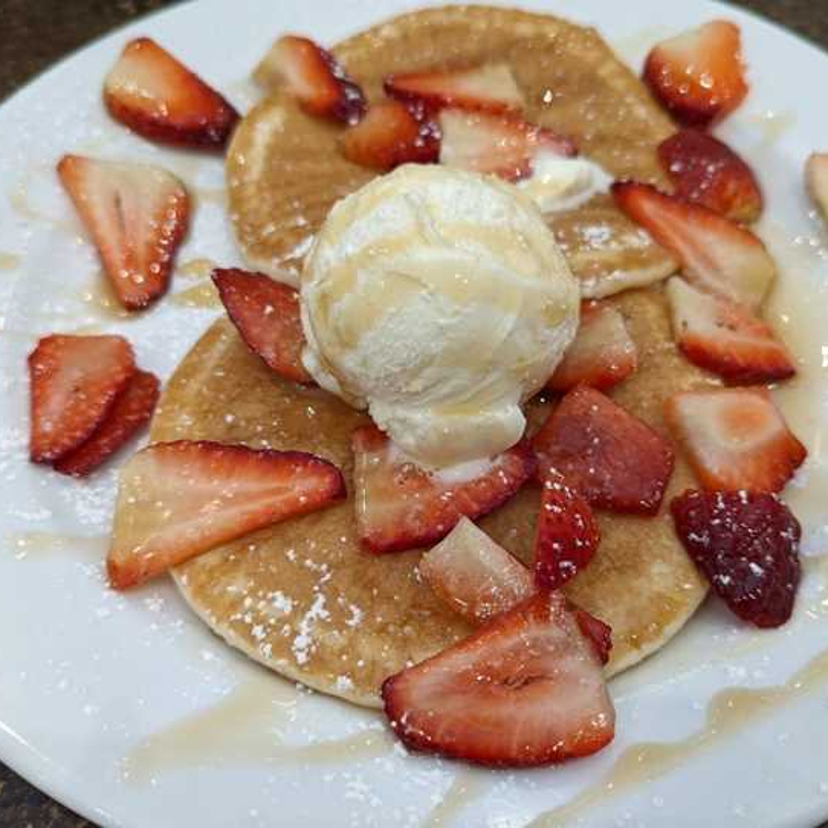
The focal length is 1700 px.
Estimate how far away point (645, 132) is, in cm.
44.1
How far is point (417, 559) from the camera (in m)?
0.359
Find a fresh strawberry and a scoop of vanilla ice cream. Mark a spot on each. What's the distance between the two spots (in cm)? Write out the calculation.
Fresh strawberry: at (207, 501), depth ≈ 36.0 cm
Scoop of vanilla ice cream: at (439, 309), depth ≈ 35.0 cm
Offset in the image plane ≈ 6.3 cm
Depth offset = 36.0 - 35.0 = 1.0 cm
Distance = √(offset in the image plane² + depth offset²) = √(6.3² + 1.0²) = 6.4 cm
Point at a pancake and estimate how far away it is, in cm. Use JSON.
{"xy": [384, 598], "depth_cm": 35.4}
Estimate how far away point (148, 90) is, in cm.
43.7
